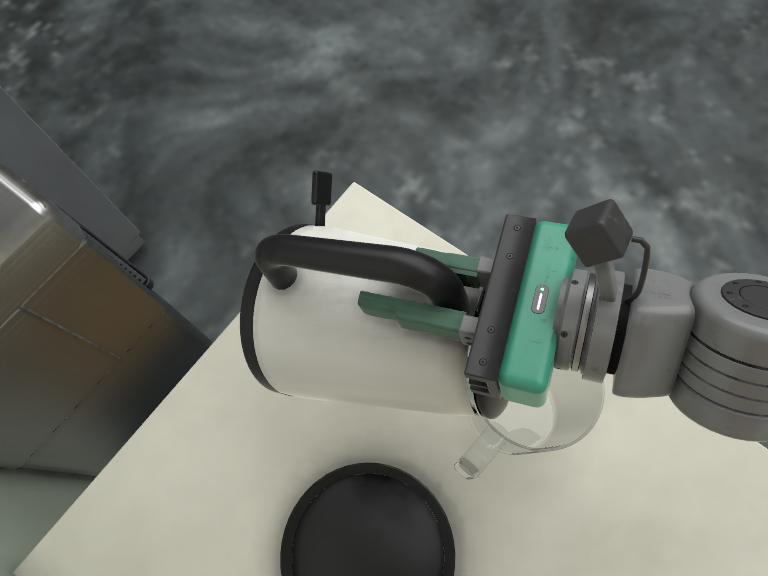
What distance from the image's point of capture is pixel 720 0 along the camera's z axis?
1962mm

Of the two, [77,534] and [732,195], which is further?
[732,195]

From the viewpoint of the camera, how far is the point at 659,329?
321mm

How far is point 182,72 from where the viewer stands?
6.377ft

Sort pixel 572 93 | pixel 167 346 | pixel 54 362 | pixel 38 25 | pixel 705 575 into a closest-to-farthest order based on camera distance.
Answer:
pixel 705 575
pixel 54 362
pixel 167 346
pixel 572 93
pixel 38 25

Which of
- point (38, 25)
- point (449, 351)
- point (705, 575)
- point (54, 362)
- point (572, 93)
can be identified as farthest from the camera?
point (38, 25)

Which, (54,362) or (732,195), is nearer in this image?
(54,362)

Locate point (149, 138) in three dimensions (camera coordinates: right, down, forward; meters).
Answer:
(-0.744, -0.474, 1.854)

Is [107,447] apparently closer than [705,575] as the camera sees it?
No

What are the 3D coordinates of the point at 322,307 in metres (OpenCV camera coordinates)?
(-0.047, 0.015, 0.445)

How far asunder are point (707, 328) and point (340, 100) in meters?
1.71

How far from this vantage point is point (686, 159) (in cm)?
175.0

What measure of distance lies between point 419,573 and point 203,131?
5.263 ft

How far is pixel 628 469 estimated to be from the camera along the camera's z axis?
642 mm

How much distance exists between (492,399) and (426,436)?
257 mm

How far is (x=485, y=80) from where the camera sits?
6.177 feet

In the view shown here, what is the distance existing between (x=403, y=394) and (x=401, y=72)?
1666 millimetres

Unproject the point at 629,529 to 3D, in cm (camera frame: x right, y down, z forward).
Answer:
(26.1, 25.7, 62.1)

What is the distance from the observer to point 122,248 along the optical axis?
5.420 ft

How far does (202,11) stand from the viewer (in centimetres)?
203.7

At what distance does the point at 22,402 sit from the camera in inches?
31.24

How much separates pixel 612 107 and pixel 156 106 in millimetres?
1455

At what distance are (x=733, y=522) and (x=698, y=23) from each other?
6.075 ft
